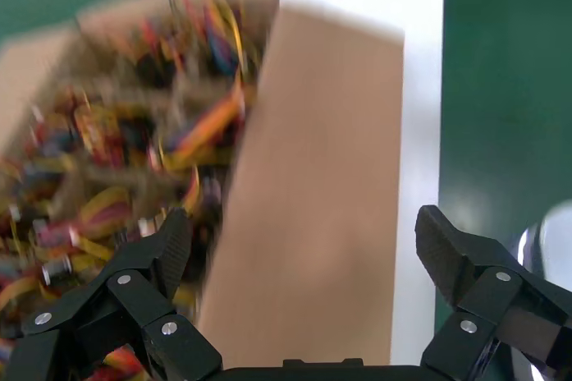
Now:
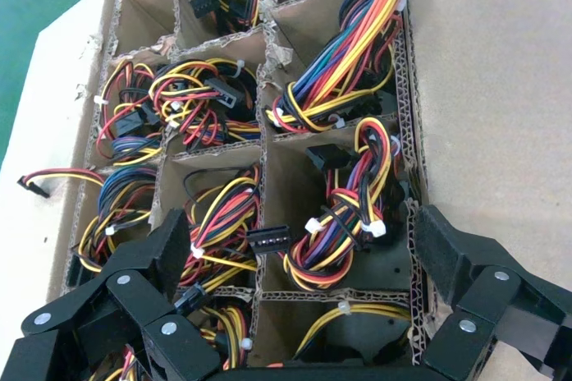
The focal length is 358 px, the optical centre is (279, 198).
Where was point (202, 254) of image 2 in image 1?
[76, 239]
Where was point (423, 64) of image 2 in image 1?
[248, 147]
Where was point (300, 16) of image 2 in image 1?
[197, 94]
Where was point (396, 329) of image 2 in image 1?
hidden
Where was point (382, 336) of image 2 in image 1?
hidden
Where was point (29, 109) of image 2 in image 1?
out of view
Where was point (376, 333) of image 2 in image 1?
hidden
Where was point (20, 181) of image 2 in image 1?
out of view
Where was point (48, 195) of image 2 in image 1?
out of view
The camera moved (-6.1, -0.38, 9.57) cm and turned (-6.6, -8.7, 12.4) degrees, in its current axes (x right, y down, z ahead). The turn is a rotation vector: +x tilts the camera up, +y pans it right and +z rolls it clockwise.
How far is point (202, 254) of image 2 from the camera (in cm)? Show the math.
In image 1: (76, 239)
Lens distortion: small
With the camera's turn undone = (76, 239) rotated by (6.6, 8.7, -12.4) degrees = (152, 230)
Parallax in x = 152 − 202 = -50 px
Pixels from centre = 152 − 279 = -127 px
Depth = (focal length × move right − pixels from centre × move ahead) ÷ parallax = (358 × (-6.1) − (-127) × 9.57) ÷ (-50) = (-2183.8 − (-1215.39)) ÷ (-50) = -968.41 ÷ (-50) = 19.4 cm
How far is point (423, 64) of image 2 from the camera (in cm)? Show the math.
In image 1: (248, 147)
Lens distortion: small
With the camera's turn undone = (248, 147) rotated by (6.6, 8.7, -12.4) degrees = (287, 107)
Parallax in x = 287 − 423 = -136 px
Pixels from centre = 287 − 279 = 8 px
Depth = (focal length × move right − pixels from centre × move ahead) ÷ parallax = (358 × (-6.1) − 8 × 9.57) ÷ (-136) = (-2183.8 − 76.56) ÷ (-136) = -2260.36 ÷ (-136) = 16.6 cm
